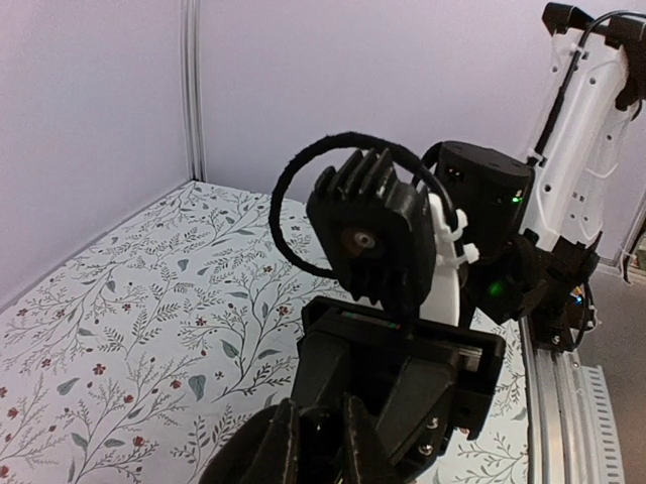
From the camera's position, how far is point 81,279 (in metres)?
0.448

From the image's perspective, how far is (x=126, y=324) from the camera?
0.388m

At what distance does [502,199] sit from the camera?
0.165 meters

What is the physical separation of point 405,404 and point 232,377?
275 millimetres

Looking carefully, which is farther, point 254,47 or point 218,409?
point 254,47

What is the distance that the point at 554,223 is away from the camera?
0.219m

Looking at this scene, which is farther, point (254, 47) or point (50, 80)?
point (254, 47)

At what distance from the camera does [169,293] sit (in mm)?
446

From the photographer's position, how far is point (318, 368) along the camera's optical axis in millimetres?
138

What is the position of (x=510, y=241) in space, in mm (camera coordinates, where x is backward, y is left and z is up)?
(-207, -127, -3)

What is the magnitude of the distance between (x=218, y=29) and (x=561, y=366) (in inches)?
34.43

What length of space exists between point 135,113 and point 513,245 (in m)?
0.679

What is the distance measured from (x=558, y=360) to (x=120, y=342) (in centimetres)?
56.4

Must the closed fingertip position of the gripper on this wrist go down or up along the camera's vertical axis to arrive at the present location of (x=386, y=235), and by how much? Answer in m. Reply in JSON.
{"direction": "up", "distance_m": 0.052}

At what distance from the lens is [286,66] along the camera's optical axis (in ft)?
2.092

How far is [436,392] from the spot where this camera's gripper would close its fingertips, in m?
0.050

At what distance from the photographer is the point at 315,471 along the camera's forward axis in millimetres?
62

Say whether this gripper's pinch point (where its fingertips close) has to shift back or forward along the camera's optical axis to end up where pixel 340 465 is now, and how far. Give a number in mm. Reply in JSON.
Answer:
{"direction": "back", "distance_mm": 30}

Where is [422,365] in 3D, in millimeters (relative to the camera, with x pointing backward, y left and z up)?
(-127, -41, -51)

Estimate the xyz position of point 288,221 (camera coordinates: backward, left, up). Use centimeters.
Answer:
(-63.4, 5.9, 2.9)

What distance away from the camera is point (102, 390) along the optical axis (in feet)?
0.983

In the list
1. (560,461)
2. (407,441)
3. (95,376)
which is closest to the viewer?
(407,441)

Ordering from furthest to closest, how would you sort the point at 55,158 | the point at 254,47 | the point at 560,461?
the point at 254,47, the point at 55,158, the point at 560,461

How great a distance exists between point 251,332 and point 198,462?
174 millimetres

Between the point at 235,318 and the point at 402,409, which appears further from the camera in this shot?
the point at 235,318

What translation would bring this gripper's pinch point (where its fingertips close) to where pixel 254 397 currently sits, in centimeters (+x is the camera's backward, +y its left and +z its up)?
(-23.0, 6.7, -11.3)

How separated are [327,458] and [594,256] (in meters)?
0.461
